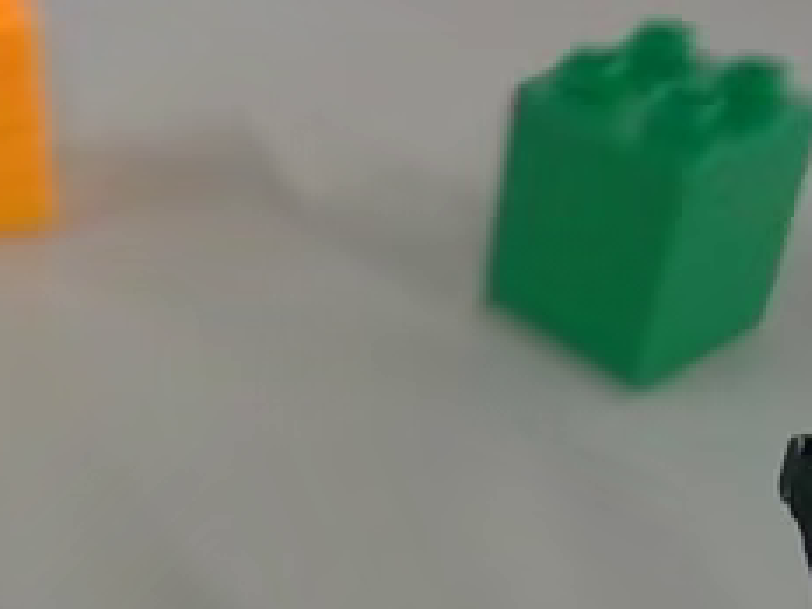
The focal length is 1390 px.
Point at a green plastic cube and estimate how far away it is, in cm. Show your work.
Location: (659, 159)
Edge pixels: (597, 362), (690, 32)
Apparent size = √((690 - 597)² + (362 - 32)²) = 343 px
Physical size ≈ 5.0 cm
Distance = focal length · physical size / apparent size = 1390 · 5.0 / 343 = 20.3 cm
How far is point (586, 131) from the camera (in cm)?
19.3
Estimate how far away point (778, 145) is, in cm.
19.1
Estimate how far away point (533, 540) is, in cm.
17.0
